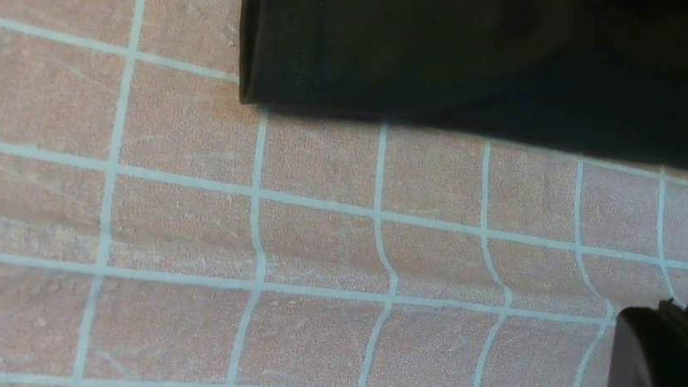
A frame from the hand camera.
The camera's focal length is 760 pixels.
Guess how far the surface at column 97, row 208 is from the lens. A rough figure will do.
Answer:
approximately 25 cm
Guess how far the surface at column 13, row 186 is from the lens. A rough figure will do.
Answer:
approximately 24 cm
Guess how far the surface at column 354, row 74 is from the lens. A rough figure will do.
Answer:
approximately 28 cm
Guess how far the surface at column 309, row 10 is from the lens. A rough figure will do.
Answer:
approximately 28 cm
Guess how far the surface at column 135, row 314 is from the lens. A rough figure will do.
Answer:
approximately 25 cm
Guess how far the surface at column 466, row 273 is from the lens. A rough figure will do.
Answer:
approximately 30 cm
